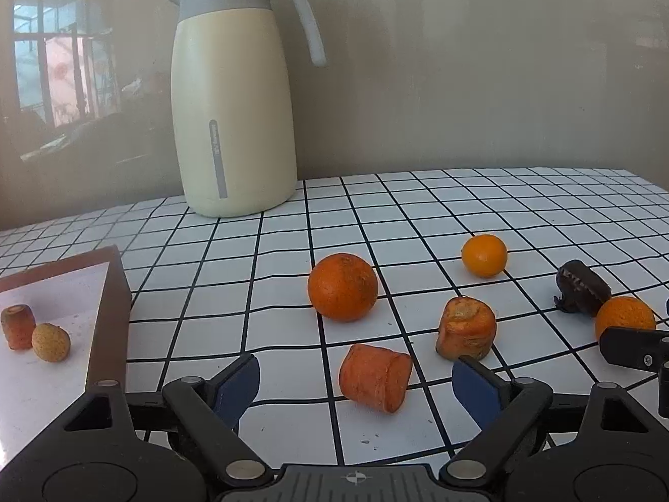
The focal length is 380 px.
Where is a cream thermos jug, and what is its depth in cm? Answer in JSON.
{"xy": [231, 106], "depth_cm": 31.8}
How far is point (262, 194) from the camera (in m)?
0.370
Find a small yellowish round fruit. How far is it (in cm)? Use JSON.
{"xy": [484, 255], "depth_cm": 24.9}
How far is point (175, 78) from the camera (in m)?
0.310
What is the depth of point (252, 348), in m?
0.206
